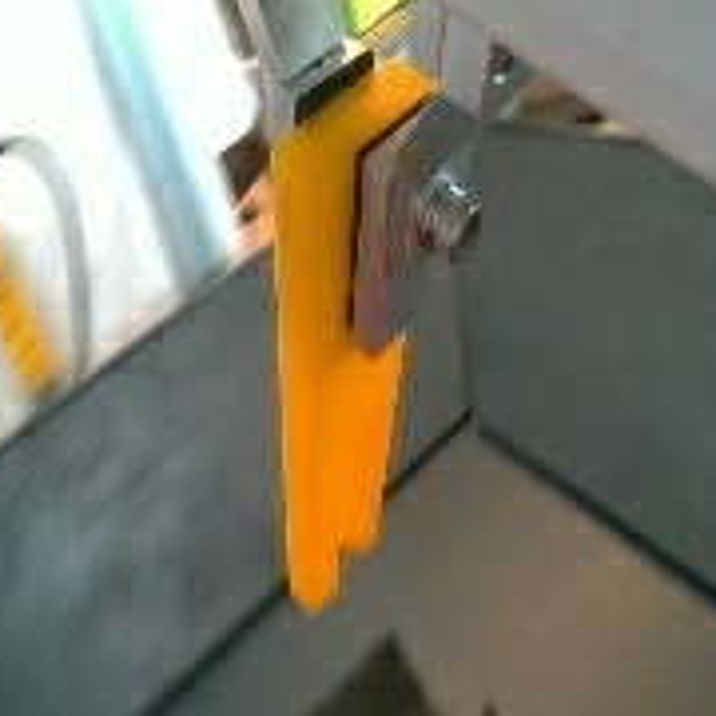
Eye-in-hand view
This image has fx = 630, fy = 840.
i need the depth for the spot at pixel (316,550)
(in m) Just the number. 0.200
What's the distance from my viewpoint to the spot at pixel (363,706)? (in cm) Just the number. 39.3
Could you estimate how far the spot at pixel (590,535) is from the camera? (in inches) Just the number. 18.3
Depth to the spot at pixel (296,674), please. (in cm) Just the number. 45.4
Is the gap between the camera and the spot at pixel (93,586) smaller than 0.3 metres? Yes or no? no
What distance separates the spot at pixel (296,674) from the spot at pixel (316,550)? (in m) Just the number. 0.287
